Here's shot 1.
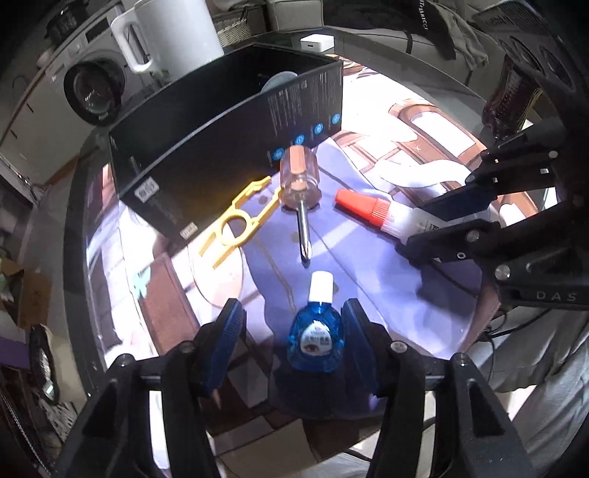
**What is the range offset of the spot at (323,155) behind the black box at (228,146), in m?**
0.055

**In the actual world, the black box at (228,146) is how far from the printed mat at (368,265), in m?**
0.112

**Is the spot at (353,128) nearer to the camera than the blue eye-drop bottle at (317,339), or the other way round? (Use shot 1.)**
blue eye-drop bottle at (317,339)

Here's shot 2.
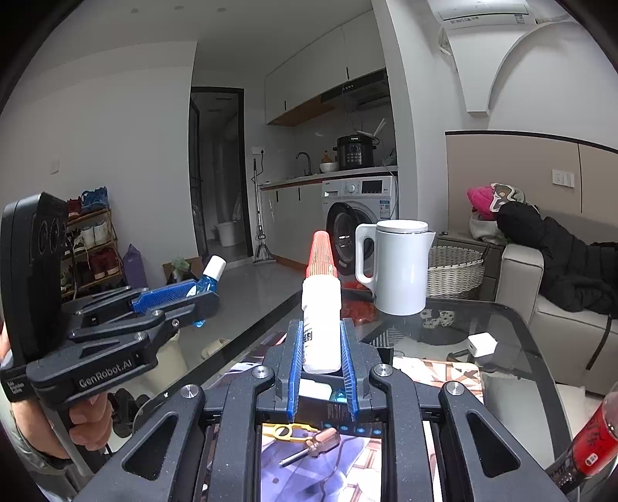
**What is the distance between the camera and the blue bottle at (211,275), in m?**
0.168

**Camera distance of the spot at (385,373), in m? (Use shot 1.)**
0.064

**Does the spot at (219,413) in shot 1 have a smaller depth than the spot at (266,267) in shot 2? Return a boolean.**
True

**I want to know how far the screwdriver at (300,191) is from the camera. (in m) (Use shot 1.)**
0.138

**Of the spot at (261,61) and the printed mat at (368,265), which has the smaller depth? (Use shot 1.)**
printed mat at (368,265)

